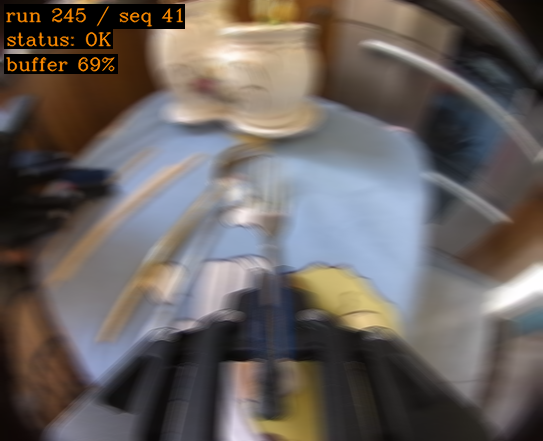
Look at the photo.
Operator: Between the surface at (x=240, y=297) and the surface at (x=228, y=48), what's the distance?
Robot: 18 centimeters
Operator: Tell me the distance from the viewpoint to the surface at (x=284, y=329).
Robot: 7 centimeters
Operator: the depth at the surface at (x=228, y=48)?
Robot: 12 centimeters
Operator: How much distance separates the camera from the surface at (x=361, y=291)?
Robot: 12 centimeters
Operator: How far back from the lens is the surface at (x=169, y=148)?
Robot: 20 centimeters
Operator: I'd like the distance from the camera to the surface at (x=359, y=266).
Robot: 13 centimeters
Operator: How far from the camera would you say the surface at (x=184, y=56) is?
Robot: 13 centimeters
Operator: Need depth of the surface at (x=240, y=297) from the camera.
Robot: 9 centimeters
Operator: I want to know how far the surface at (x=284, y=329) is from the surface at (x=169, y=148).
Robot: 21 centimeters
